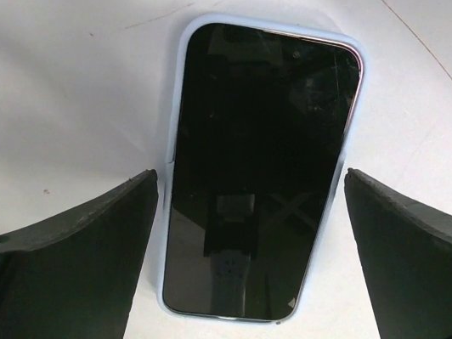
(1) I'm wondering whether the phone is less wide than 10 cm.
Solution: yes
